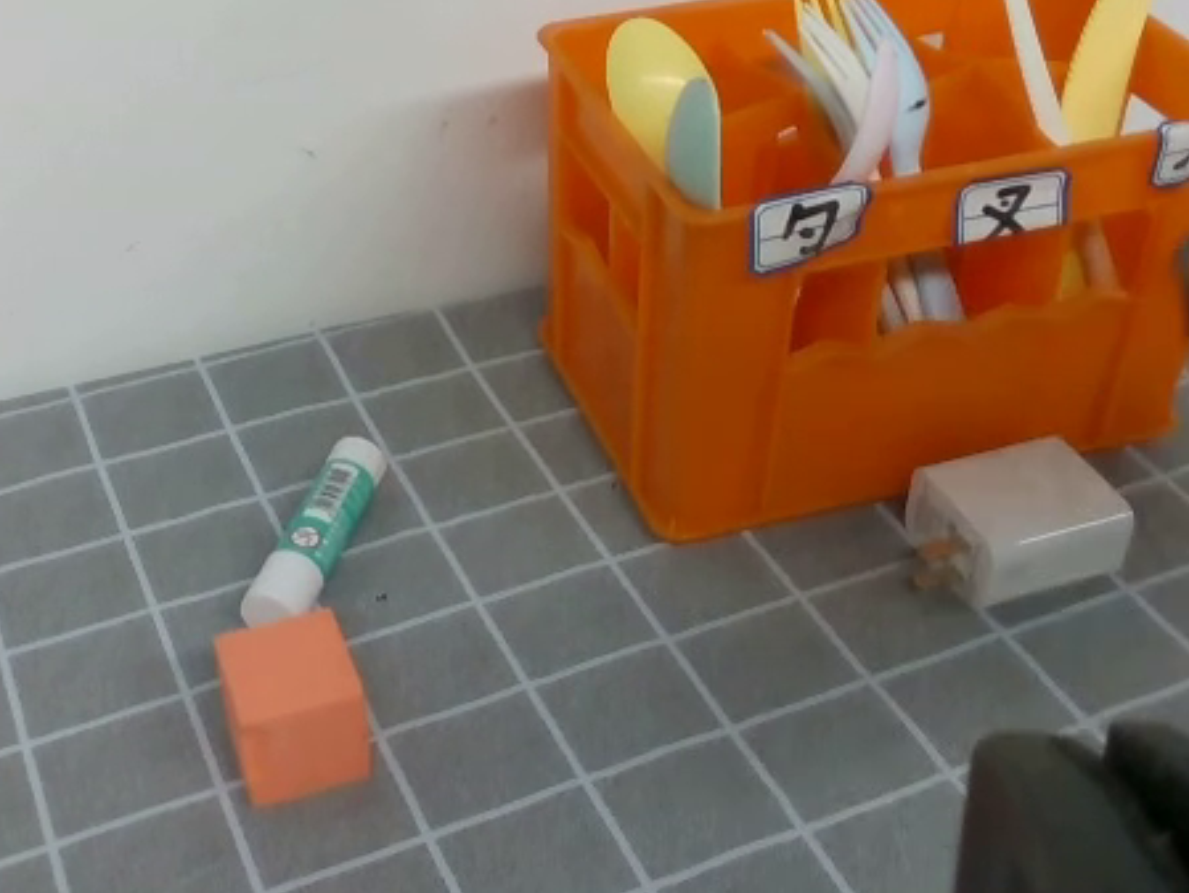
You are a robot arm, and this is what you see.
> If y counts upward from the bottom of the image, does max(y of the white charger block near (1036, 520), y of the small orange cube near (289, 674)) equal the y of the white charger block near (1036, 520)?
yes
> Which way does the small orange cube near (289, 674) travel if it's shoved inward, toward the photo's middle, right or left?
right
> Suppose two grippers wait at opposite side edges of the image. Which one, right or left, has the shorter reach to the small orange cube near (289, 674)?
left
